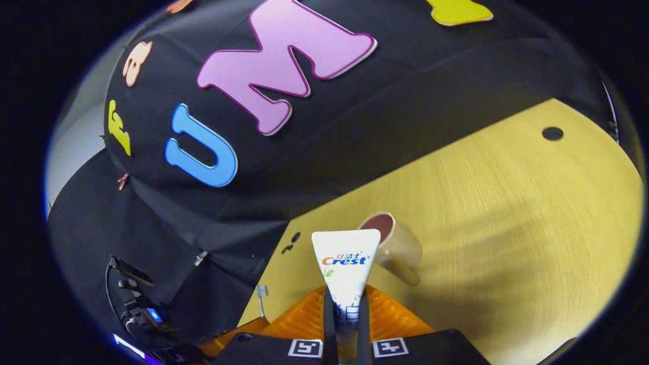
Query: Let me check the distance from the spot at pixel (x=210, y=203) to the spot at pixel (x=497, y=259).
(1) 19.1 in
(2) 37.0 in
(3) 5.1 in
(4) 9.8 in
Result: 2
Query: If I'm looking through this camera, how far away is the spot at pixel (x=505, y=245)?
(1) 6.6 in
(2) 13.1 in
Result: 1
Query: Work out how far the spot at pixel (x=462, y=179) is from the camera's viewpoint.
(1) 5.9 in
(2) 18.1 in
(3) 8.6 in
(4) 12.5 in
Result: 4
Query: Guess how far the spot at pixel (x=210, y=203) is from the lens.
(1) 30.6 in
(2) 16.6 in
(3) 4.9 in
(4) 9.0 in
Result: 1
Query: The spot at pixel (x=218, y=99) is how far from the camera?
(1) 7.8 in
(2) 77.4 in
(3) 36.0 in
(4) 16.7 in
Result: 4
